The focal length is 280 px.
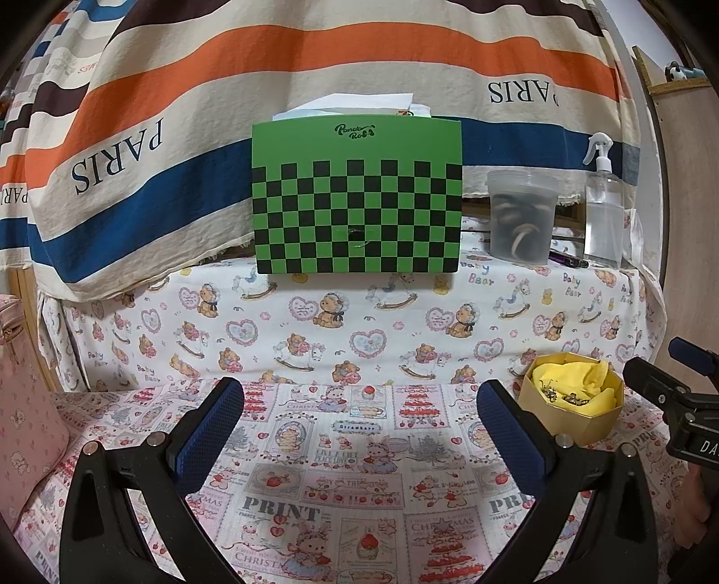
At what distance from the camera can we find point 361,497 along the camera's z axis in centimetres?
16.4

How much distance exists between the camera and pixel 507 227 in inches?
10.81

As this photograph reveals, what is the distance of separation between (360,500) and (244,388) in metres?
0.188

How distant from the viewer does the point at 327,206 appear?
0.211 meters

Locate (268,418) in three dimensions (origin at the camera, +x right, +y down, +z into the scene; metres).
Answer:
(-0.089, 0.118, 0.249)

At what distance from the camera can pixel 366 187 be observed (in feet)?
0.673

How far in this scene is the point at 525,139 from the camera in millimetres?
283

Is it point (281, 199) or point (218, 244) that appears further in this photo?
point (218, 244)

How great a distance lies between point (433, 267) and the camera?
0.750 ft

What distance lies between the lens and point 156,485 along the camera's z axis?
0.042m

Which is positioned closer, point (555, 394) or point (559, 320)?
point (555, 394)

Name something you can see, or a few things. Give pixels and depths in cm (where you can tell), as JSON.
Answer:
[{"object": "box", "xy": [571, 420], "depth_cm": 17.5}, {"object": "pink bag", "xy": [22, 382]}]

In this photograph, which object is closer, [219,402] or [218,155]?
[219,402]

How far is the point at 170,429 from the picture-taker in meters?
0.210

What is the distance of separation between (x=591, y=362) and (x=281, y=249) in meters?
0.370

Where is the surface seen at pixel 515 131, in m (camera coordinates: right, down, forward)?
(0.220, -0.234, 0.286)

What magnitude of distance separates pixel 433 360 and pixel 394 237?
0.470ft

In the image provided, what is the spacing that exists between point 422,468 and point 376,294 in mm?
162
